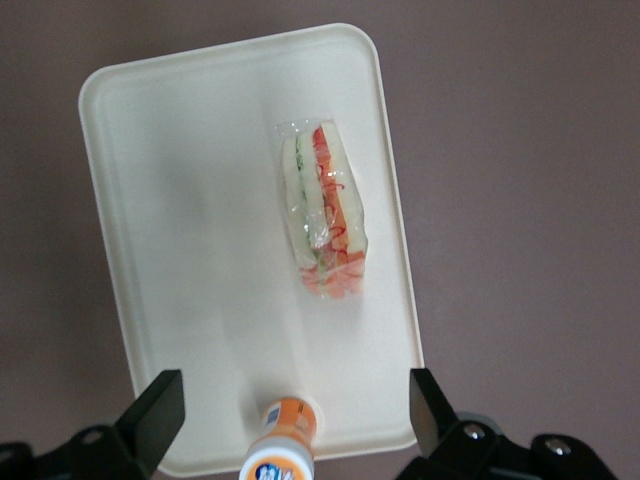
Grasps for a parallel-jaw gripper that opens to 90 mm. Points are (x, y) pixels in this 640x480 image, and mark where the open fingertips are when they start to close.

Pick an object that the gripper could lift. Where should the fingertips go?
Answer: [[267, 218], [381, 192]]

